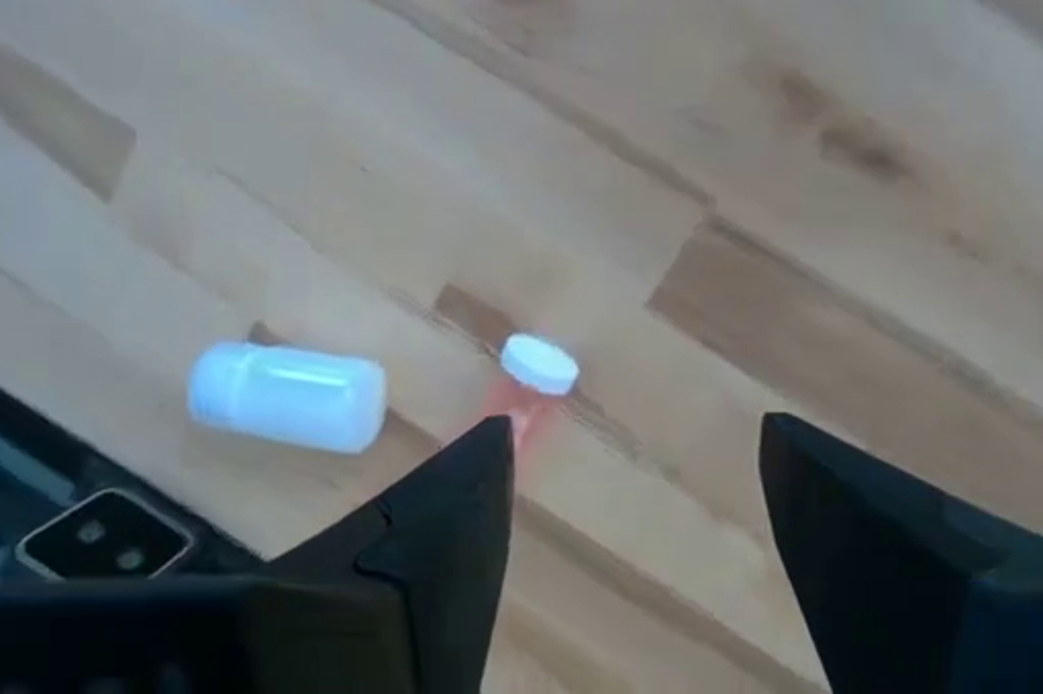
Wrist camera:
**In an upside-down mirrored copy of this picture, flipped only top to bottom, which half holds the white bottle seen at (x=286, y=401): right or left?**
left

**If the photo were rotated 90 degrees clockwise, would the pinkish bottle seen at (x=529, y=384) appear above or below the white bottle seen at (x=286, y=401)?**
below

